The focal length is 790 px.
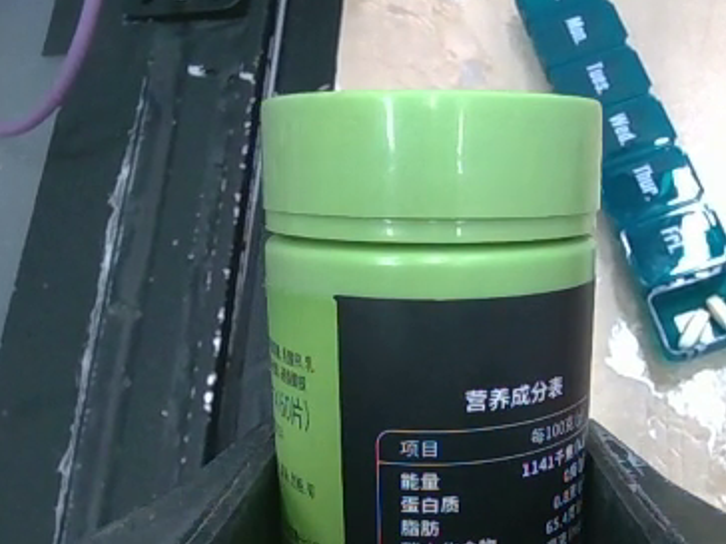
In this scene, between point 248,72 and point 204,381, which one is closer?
point 204,381

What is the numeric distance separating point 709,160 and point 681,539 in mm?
295

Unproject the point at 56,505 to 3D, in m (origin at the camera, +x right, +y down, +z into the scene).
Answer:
(-0.132, 0.102, 0.346)

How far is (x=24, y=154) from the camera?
0.433 metres

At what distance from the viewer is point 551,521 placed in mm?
105

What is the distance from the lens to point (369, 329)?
0.099 meters

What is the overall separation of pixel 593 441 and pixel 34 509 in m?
0.298

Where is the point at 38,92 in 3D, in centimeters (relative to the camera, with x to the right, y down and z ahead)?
(-17.3, -9.5, 44.9)

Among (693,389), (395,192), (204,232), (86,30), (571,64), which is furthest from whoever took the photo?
(86,30)

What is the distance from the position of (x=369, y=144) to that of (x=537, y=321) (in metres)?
0.031

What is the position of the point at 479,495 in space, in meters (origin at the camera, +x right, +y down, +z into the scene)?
(0.015, 0.029, 0.100)

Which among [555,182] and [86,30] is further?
[86,30]

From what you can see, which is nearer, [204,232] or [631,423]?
[631,423]

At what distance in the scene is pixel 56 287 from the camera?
1.289ft

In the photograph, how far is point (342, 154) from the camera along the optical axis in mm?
99

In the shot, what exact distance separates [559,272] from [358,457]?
3.6 cm

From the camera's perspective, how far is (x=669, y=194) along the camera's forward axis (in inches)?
12.40

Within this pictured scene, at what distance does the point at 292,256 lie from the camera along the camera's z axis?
106 millimetres

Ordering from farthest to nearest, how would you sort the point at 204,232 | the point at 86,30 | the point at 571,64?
the point at 86,30 > the point at 204,232 > the point at 571,64

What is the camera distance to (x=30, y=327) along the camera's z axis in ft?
1.270

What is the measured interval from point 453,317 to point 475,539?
1.17 inches

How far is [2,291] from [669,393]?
0.315 meters

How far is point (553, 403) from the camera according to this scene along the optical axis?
0.103 m
